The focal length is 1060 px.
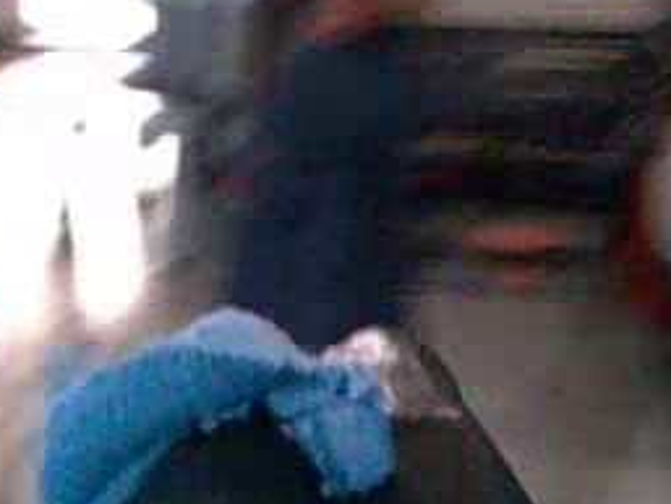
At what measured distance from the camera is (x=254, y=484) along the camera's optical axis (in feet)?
0.219

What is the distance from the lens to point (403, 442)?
0.071 m

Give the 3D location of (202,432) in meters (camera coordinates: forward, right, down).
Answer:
(0.072, -0.009, 0.013)

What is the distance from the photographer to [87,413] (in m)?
0.077

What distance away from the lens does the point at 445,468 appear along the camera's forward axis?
69mm

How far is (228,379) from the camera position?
0.073 metres

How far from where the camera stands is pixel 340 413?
0.237 feet

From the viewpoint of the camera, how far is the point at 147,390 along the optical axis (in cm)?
7.5

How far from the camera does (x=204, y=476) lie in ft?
0.220

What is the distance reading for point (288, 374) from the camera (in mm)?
75
